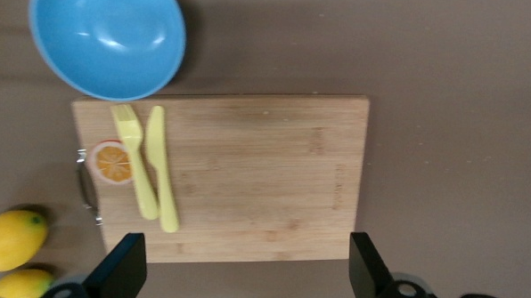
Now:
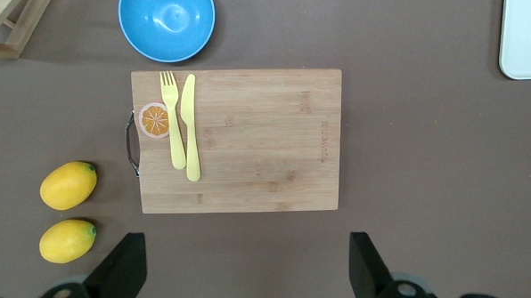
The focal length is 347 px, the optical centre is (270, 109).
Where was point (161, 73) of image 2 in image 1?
[115, 105]
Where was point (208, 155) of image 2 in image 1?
[187, 202]
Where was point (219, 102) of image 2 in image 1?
[199, 141]
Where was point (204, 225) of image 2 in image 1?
[187, 271]
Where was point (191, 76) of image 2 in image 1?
[158, 108]
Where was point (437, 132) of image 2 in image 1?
[485, 172]
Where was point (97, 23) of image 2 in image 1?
[13, 30]
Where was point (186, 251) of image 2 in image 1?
[168, 295]
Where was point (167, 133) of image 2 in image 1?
[130, 179]
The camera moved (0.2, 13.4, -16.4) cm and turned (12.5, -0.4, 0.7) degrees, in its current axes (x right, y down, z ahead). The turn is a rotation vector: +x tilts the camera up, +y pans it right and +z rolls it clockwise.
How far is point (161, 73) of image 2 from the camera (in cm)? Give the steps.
Match in image 1: (115, 105)
Lens distortion: small
With the camera's turn undone = (115, 105) rotated by (-12.5, 0.4, -0.7) degrees = (115, 184)
Parallax in y = 184 - 73 = 111 px
Pixels from centre = 184 - 109 = 75 px
Depth = (focal length * move down - pixels from centre * move ahead) / parallax = (347 * 13.4 - 75 * (-16.4)) / 111 = (4649.8 - (-1230)) / 111 = 5879.8 / 111 = 53.0 cm
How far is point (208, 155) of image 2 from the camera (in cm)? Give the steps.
Match in image 1: (187, 202)
Lens distortion: small
With the camera's turn undone = (187, 202) rotated by (-12.5, 0.4, -0.7) degrees = (184, 291)
Parallax in y = 291 - 155 = 136 px
Pixels from centre = 291 - 109 = 182 px
Depth = (focal length * move down - pixels from centre * move ahead) / parallax = (347 * 13.4 - 182 * (-16.4)) / 136 = (4649.8 - (-2984.8)) / 136 = 7634.6 / 136 = 56.1 cm
